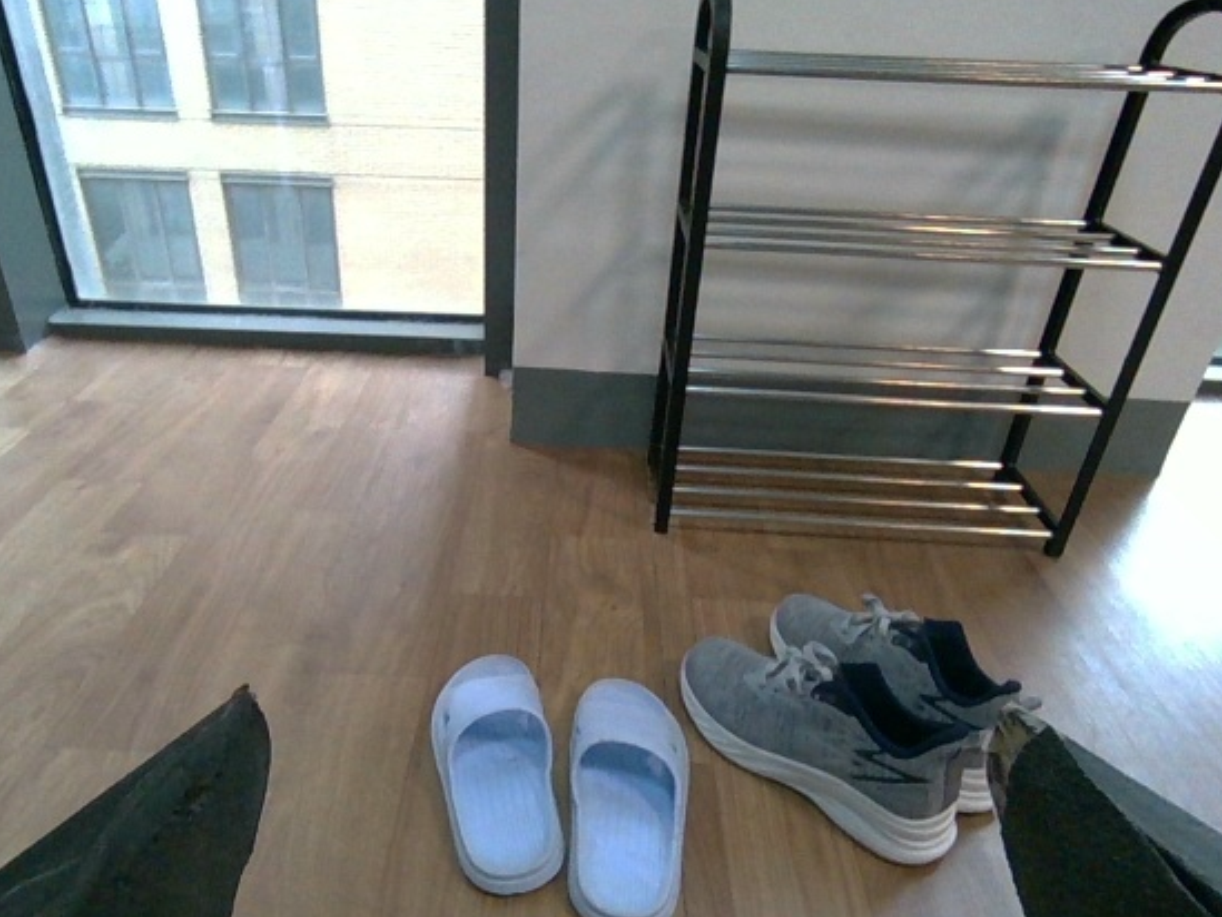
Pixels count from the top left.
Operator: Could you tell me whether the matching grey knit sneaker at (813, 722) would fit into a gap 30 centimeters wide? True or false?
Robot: True
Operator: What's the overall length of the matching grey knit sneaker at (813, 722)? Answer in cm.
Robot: 25.3 centimeters
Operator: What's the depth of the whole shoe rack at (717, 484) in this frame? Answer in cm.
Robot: 121.0 centimeters
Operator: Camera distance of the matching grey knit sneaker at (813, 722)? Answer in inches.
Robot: 28.7 inches
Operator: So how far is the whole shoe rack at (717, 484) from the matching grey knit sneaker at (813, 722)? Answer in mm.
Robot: 531 millimeters
